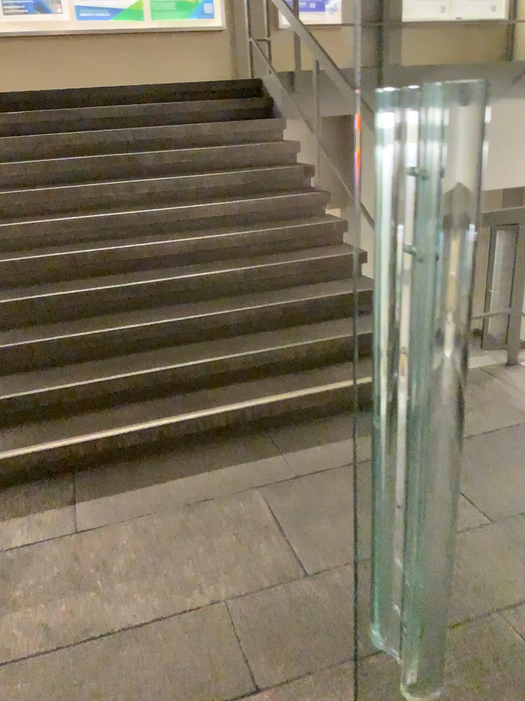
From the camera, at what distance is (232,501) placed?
8.09 ft

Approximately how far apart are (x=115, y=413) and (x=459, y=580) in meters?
1.75

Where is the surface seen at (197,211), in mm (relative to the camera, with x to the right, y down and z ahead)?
(-443, -905, 3990)

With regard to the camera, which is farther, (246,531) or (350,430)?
(350,430)

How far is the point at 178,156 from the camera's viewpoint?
442cm

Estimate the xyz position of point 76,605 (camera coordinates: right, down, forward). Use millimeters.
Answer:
(-630, 893, 1979)

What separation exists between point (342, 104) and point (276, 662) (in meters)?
3.75

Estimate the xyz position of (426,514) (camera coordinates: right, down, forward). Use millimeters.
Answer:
(301, 313, 1057)

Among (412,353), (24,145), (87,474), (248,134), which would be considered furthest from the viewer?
(248,134)

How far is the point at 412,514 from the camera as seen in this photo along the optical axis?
108cm

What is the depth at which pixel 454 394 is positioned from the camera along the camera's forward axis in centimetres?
96

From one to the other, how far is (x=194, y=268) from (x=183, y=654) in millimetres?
2355

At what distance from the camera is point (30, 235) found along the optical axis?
3.65 m

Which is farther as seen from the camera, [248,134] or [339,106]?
[248,134]

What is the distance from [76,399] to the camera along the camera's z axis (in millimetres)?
2984

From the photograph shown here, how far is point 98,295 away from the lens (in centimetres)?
341

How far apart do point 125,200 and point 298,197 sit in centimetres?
124

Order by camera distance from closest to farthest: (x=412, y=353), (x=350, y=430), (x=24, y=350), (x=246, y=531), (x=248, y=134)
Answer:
(x=412, y=353) → (x=246, y=531) → (x=350, y=430) → (x=24, y=350) → (x=248, y=134)

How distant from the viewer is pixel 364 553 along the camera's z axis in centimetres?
202

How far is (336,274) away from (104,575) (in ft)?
7.57

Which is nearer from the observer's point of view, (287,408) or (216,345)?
(287,408)

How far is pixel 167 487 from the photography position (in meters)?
2.57

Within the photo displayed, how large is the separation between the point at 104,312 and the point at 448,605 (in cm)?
235
